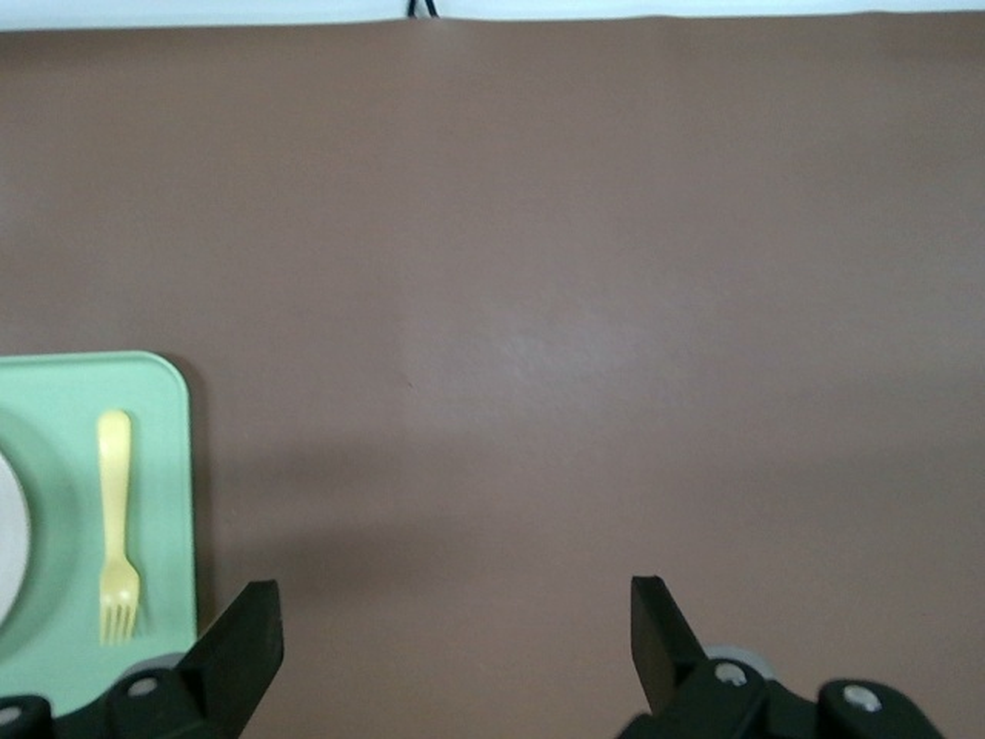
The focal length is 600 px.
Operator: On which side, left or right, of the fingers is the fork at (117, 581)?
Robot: left
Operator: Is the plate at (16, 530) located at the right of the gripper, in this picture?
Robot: No
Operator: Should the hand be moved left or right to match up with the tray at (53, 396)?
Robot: left
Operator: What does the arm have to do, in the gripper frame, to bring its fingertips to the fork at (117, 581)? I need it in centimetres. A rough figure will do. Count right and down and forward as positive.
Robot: -25, 11, 24
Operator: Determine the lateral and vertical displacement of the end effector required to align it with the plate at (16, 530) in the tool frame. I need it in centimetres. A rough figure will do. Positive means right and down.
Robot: -32, 8
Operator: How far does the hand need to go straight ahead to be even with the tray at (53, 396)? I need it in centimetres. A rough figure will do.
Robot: 26
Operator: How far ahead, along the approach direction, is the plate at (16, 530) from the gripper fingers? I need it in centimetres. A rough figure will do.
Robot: 24
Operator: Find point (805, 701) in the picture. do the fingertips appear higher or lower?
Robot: Higher
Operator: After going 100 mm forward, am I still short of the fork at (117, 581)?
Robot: Yes
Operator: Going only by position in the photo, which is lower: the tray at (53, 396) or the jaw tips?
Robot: The jaw tips
